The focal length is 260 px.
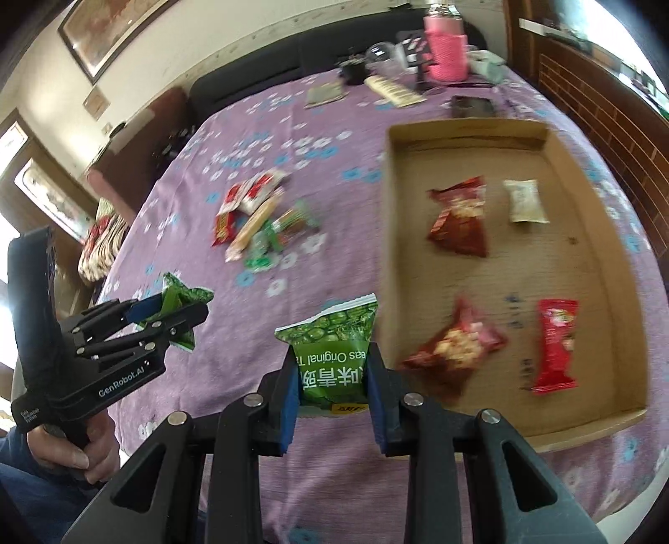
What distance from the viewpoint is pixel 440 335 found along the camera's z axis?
148mm

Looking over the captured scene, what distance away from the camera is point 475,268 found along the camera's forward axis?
18.2cm

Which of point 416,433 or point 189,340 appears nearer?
point 416,433

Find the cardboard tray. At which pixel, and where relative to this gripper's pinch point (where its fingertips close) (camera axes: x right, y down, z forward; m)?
(386, 234), offset (0.038, -0.072, 0.056)

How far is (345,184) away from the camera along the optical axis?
283mm

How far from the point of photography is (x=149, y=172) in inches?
44.79

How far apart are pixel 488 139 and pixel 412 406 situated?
29.8cm

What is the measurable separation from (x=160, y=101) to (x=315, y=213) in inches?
71.94

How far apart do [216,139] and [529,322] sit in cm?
66.9

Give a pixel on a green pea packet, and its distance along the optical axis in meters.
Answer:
[334,356], 0.110 meters

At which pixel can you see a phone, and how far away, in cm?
[472,106], 27.7 cm

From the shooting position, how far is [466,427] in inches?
2.67

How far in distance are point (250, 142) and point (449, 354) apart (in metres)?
0.47

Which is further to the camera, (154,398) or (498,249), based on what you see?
(154,398)

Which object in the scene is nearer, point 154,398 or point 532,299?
point 532,299

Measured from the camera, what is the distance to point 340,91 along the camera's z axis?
423mm

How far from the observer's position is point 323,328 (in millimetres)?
121

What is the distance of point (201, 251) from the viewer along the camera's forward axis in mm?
308

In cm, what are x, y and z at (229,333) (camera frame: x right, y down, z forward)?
(-10.2, 5.0, 23.3)

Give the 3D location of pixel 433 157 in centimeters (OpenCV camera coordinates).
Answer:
(11.3, -14.0, 25.0)
